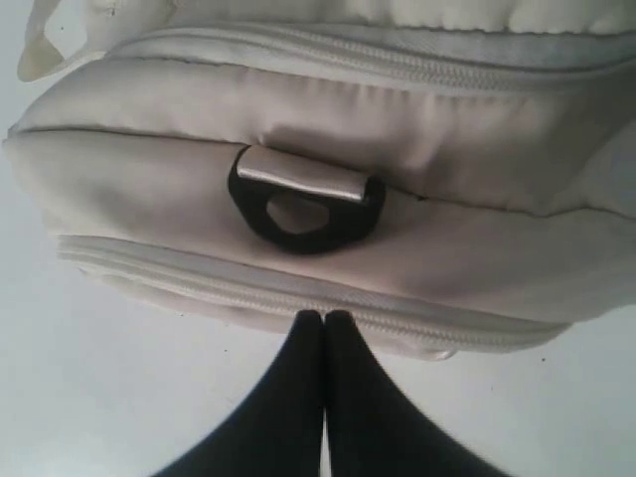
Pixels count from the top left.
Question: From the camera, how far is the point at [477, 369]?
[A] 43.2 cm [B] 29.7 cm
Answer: B

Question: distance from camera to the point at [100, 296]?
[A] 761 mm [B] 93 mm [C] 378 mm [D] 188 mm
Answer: C

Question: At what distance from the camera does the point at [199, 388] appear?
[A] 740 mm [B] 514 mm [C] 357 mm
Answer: C

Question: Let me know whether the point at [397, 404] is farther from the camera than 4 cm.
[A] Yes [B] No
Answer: A

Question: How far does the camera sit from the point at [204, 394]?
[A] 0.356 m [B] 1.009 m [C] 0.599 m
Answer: A

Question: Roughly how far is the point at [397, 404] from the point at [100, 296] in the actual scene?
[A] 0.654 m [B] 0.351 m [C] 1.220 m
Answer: B

